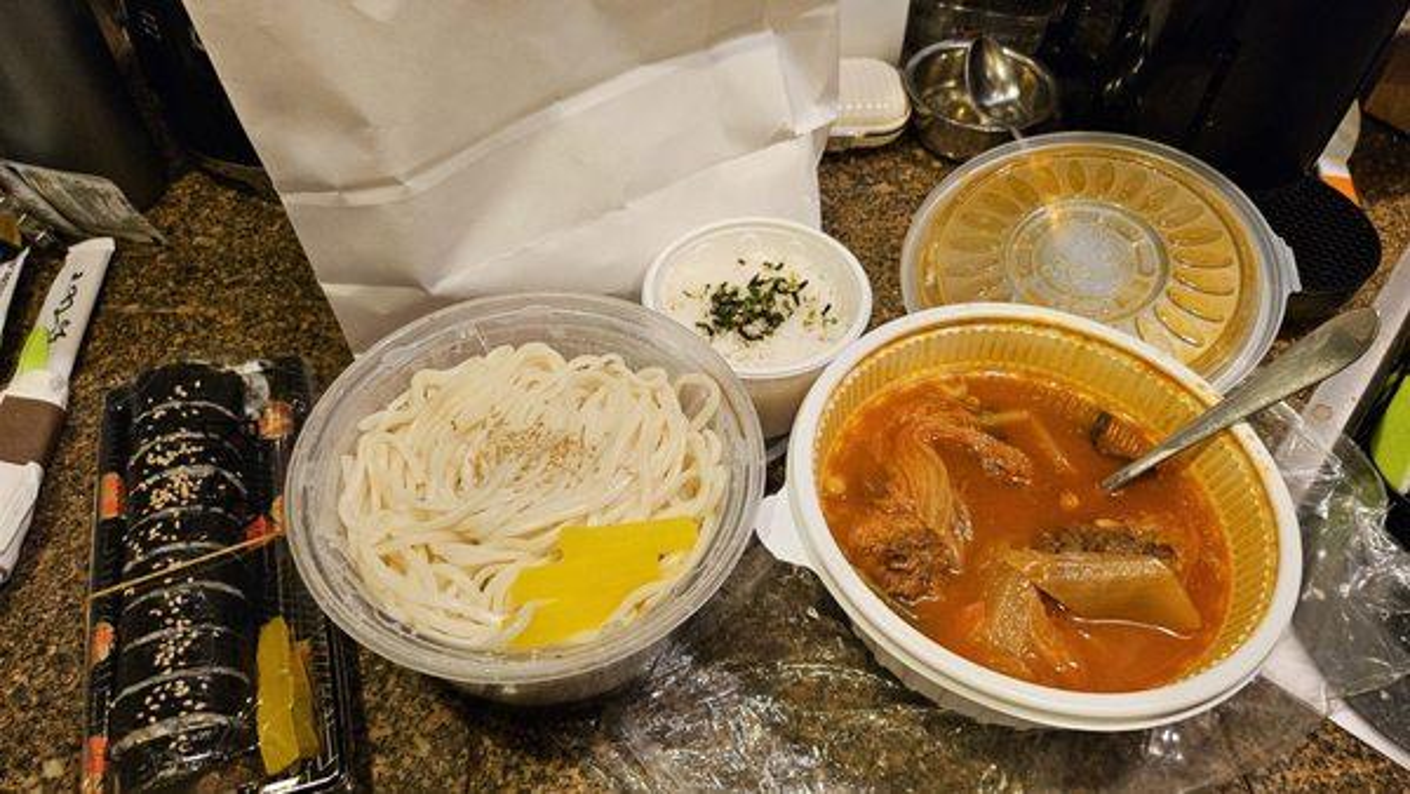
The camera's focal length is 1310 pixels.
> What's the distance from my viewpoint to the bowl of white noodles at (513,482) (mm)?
roughly 521 millimetres
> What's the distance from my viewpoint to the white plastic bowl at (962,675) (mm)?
roughly 439 millimetres
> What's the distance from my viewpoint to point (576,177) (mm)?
roughly 549 millimetres
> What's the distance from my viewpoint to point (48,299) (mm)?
roughly 625 millimetres
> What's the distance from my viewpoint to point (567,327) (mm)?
roughly 563 millimetres
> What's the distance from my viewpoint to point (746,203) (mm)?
roughly 610 millimetres
